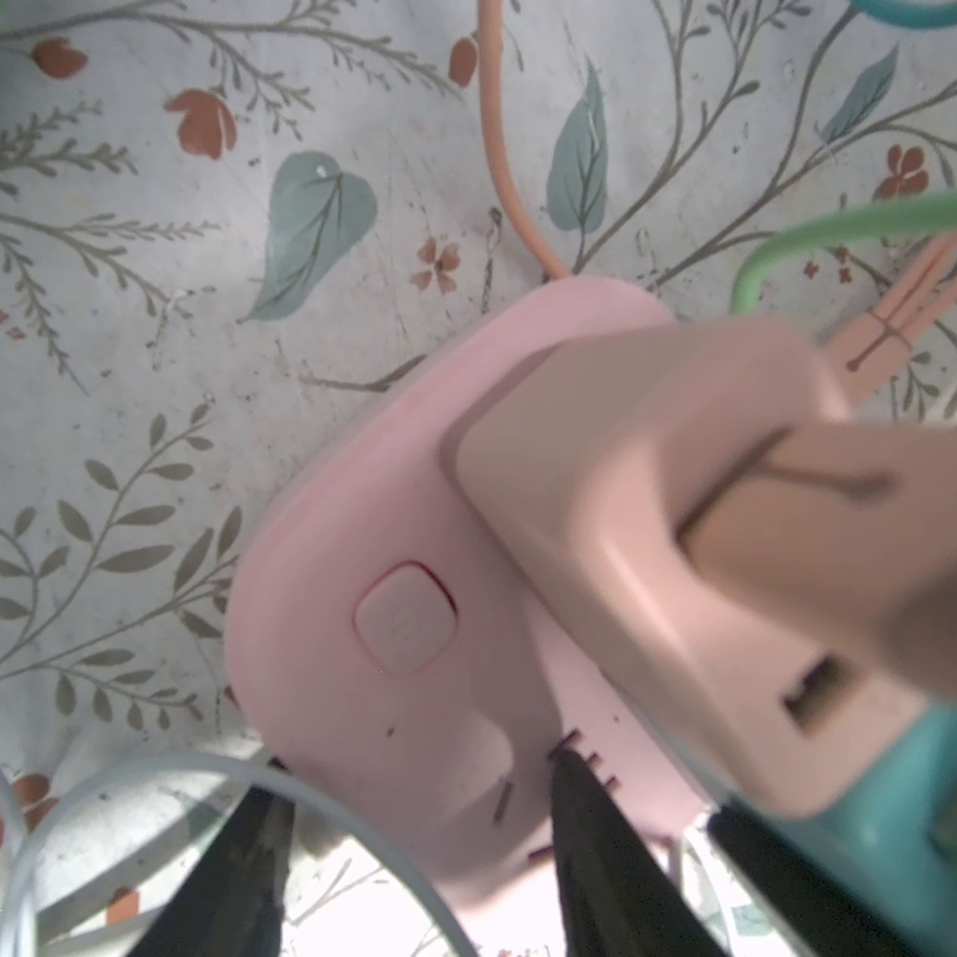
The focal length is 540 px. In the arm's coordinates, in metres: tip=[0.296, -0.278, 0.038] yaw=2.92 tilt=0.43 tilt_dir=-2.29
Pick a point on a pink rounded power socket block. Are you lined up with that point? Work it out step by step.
Pink rounded power socket block: pixel (411, 679)
Where the gripper would land: (415, 788)
Offset right in the picture ≈ -0.002 m
Offset up in the picture ≈ 0.021 m
Picture right, in the arm's axes = (cos(yaw), sin(yaw)) = (cos(2.92), sin(2.92)) = (-0.976, 0.220)
Picture up, in the arm's axes = (-sin(yaw), cos(yaw)) = (-0.220, -0.976)
Move = offset right × picture right + offset up × picture up = -0.002 × (-0.976, 0.220) + 0.021 × (-0.220, -0.976) = (-0.003, -0.021) m
New position = tip + move = (0.296, -0.278) + (-0.003, -0.021) = (0.293, -0.299) m
Distance to move = √((-0.003)² + (-0.021)²) = 0.021 m
Lined up (within 0.02 m)? 0.021 ≥ 0.02, so no
